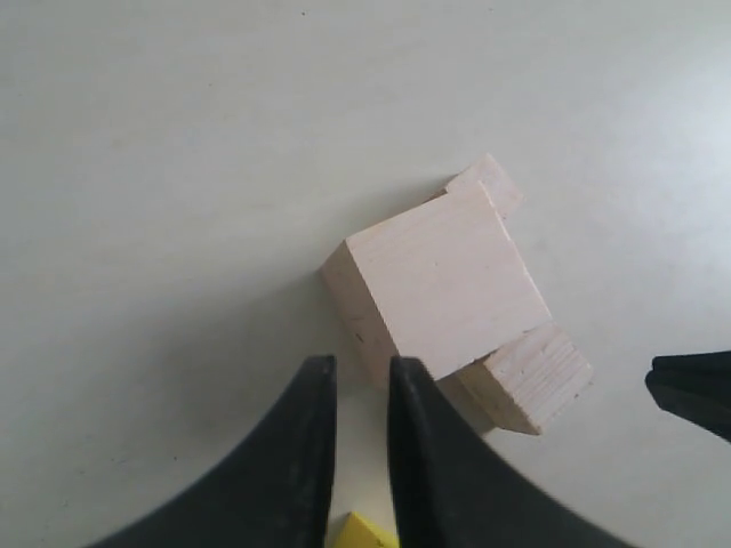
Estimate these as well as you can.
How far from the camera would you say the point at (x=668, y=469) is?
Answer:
365 mm
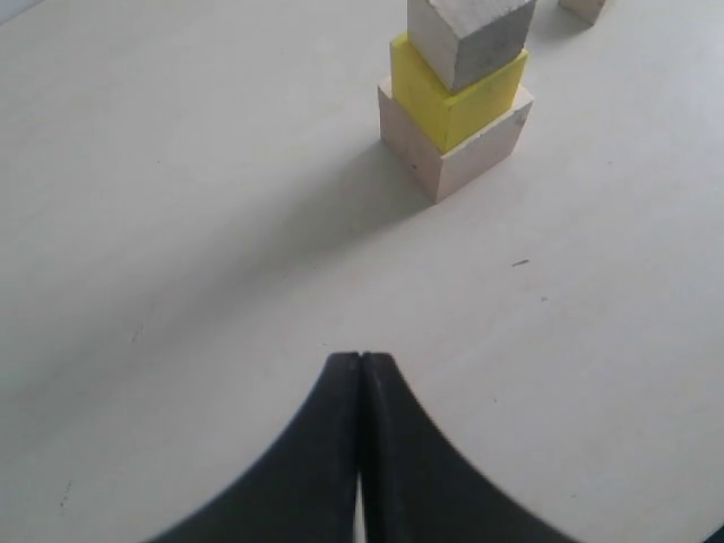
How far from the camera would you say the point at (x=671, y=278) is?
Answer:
423 mm
